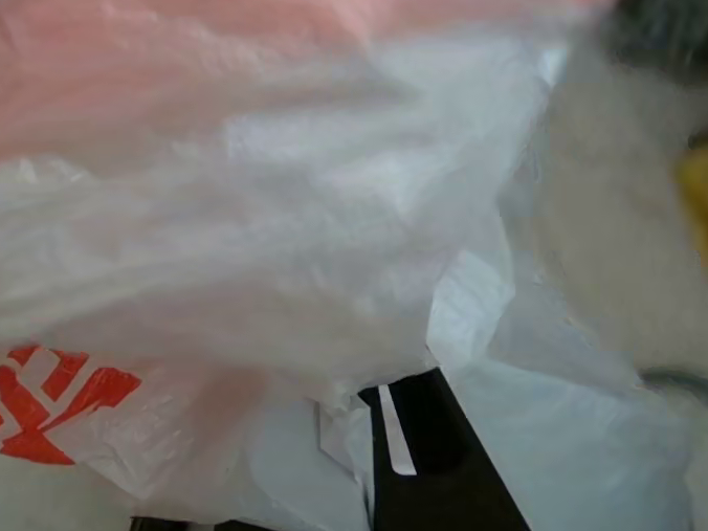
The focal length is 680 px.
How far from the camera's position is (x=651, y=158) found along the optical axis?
77.2 centimetres

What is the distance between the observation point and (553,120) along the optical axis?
0.74 meters

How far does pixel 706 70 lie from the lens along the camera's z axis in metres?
0.78

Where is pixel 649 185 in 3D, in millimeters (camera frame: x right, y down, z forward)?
(304, -82, 759)

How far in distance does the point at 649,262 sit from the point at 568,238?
0.10 metres

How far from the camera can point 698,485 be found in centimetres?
66.8

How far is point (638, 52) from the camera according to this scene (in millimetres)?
772

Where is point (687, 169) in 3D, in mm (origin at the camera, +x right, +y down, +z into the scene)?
(328, -95, 732)

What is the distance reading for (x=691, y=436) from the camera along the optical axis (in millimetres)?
682

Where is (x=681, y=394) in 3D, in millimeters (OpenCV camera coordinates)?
(311, 126, 693)

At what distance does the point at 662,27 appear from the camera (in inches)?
29.10

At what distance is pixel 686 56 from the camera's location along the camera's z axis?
755 millimetres

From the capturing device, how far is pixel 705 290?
2.442ft
